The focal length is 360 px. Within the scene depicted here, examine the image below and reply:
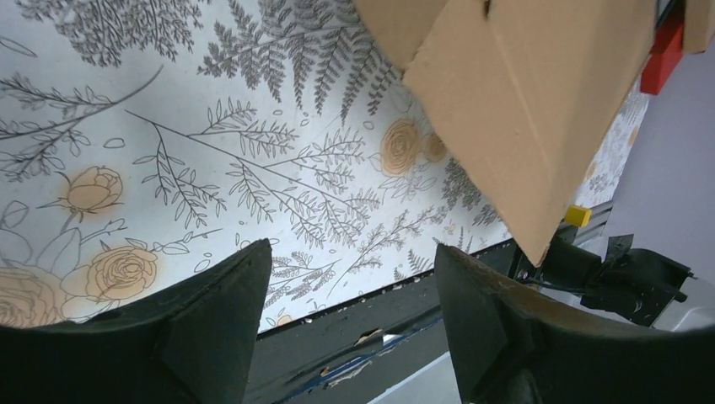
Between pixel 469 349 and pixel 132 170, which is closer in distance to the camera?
pixel 469 349

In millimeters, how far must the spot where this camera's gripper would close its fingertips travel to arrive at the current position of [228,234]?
74

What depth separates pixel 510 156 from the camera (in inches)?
8.68

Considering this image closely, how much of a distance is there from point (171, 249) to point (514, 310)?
0.151m

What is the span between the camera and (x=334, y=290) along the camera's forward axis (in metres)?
0.253

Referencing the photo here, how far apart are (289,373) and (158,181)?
0.537 ft

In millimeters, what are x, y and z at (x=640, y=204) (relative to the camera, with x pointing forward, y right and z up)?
(684, 536, 2)

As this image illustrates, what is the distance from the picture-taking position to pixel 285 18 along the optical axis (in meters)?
0.165

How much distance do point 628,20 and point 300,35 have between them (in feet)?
0.899

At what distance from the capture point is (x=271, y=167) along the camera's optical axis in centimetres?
18.7

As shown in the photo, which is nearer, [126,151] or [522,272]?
[126,151]

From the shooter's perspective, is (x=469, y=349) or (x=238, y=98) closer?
(x=469, y=349)

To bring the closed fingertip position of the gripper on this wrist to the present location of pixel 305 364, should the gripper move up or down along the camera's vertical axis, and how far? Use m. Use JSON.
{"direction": "down", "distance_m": 0.095}

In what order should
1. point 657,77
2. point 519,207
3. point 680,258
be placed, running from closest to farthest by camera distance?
point 519,207 → point 657,77 → point 680,258

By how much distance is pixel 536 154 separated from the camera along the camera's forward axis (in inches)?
9.70

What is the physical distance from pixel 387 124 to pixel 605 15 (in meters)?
0.176

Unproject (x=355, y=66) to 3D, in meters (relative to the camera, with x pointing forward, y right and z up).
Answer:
(0.200, -0.002, 0.077)

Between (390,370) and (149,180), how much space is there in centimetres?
27.7

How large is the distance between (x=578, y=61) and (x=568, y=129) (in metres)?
0.050

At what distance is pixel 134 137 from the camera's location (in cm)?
14.2

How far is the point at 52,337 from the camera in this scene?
0.140 feet

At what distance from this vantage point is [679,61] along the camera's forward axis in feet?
1.853

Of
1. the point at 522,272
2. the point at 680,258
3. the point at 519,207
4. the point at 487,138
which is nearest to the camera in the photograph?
the point at 487,138

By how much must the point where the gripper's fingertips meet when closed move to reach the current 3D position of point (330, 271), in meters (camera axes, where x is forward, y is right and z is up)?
(0.094, -0.017, -0.025)

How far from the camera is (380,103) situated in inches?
8.72

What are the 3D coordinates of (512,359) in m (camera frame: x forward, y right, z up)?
(0.076, 0.032, -0.033)

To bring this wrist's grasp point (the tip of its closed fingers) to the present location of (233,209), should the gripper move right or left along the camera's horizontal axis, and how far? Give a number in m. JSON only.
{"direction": "left", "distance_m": 0.061}
